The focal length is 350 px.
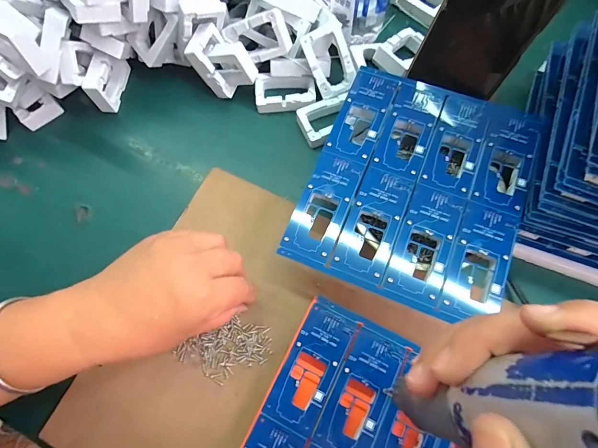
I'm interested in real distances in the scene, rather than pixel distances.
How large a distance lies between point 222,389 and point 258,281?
0.298ft

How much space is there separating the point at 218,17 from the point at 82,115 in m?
0.184

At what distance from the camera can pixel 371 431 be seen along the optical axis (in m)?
0.250

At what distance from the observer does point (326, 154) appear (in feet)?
0.948

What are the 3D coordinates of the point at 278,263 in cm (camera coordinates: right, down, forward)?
(-1.9, 3.5, 31.0)

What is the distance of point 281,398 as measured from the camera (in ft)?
0.852

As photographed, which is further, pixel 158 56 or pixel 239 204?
pixel 158 56

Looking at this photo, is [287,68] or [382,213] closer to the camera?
[382,213]

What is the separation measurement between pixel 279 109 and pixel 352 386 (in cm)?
26.9

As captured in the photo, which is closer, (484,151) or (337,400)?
(337,400)

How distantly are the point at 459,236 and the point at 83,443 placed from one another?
1.078 ft

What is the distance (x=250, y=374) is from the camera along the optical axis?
0.930ft

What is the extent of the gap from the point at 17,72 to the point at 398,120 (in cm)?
34.0

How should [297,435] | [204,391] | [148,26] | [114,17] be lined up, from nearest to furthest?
[297,435] < [204,391] < [114,17] < [148,26]

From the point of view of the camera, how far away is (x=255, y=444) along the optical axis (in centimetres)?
24.9

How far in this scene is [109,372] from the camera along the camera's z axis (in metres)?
0.284

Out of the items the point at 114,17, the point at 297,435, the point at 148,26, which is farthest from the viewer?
the point at 148,26

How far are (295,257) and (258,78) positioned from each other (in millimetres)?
204

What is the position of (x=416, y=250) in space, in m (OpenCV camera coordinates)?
(0.088, 0.020, 0.261)

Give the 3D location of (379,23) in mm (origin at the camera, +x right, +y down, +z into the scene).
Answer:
(85, -214, 370)

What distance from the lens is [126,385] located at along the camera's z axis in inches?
11.11

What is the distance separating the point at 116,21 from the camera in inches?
12.63

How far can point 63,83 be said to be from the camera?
1.099 feet
